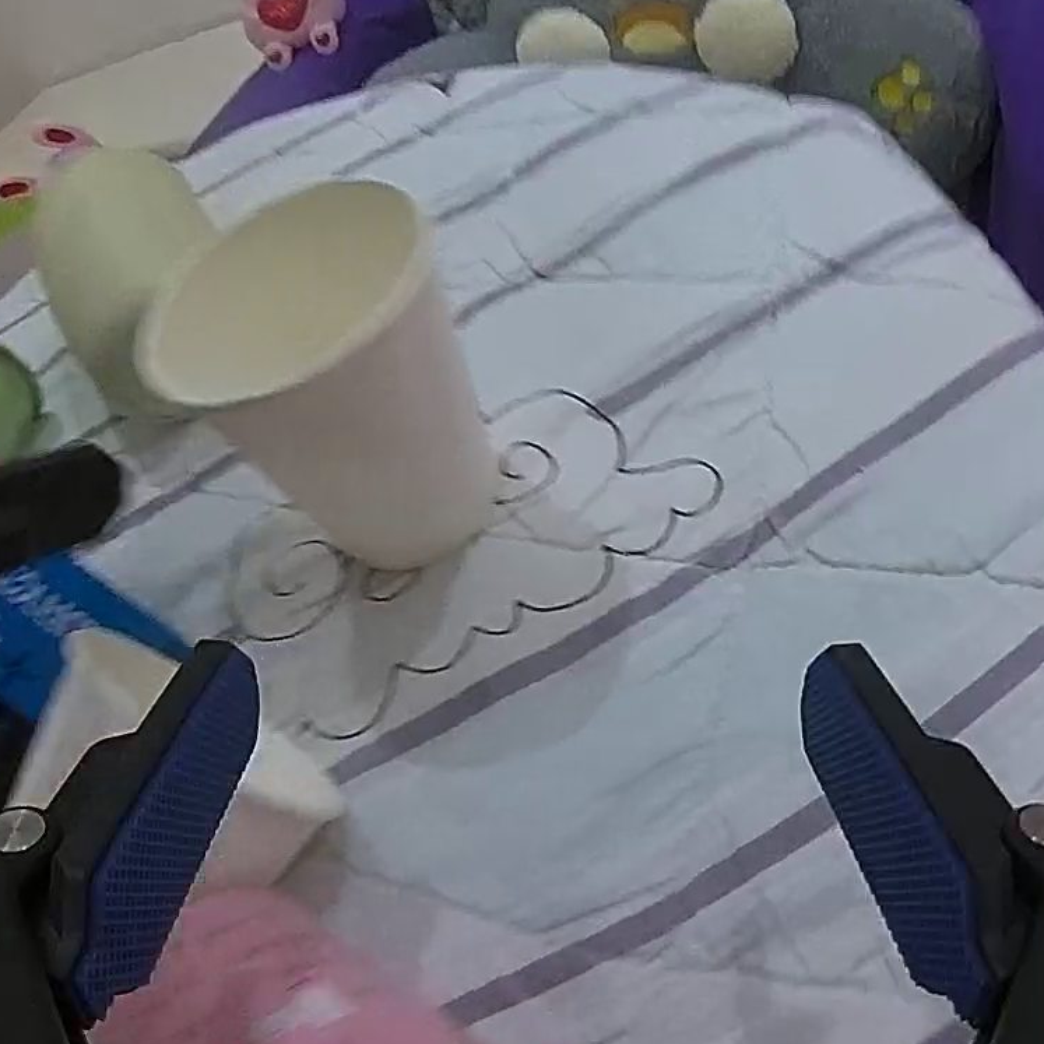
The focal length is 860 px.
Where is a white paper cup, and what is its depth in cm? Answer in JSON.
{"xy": [366, 341], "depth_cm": 16.0}
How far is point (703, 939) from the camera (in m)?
0.143
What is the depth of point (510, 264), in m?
0.284
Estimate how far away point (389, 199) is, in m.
0.183
